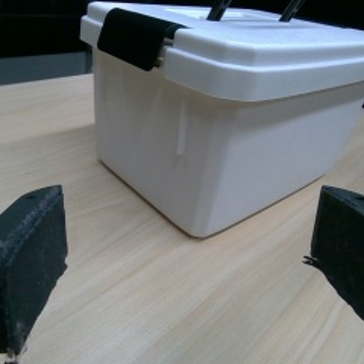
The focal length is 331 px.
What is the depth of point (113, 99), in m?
0.286
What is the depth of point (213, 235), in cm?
26.8
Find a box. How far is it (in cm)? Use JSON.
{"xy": [234, 137], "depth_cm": 21.1}
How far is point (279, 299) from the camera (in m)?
0.220
